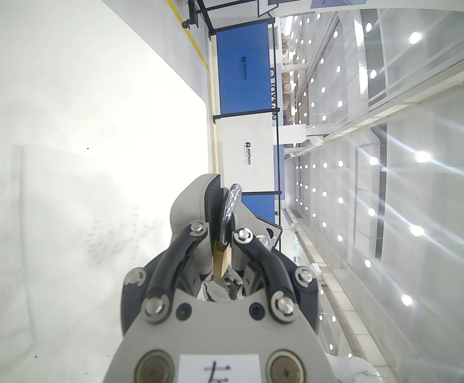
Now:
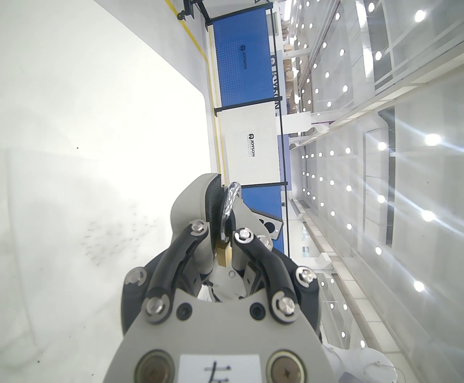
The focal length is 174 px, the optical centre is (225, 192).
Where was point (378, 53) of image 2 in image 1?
[373, 71]
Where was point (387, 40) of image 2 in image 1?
[382, 59]
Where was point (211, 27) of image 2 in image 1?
[214, 37]
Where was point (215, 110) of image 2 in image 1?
[214, 117]
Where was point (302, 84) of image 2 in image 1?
[298, 97]
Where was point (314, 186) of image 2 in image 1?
[307, 197]
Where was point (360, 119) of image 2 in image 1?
[353, 134]
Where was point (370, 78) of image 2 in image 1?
[364, 95]
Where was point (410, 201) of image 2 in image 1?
[400, 215]
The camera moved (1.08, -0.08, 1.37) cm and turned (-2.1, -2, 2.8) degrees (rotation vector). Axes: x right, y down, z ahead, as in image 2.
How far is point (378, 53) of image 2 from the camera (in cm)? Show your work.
In image 1: (373, 71)
Lens distortion: too large to triangulate
Estimated depth ≈ 335.6 cm
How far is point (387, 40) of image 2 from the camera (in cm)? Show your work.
In image 1: (382, 59)
Lens distortion: too large to triangulate
Estimated depth ≈ 307.2 cm
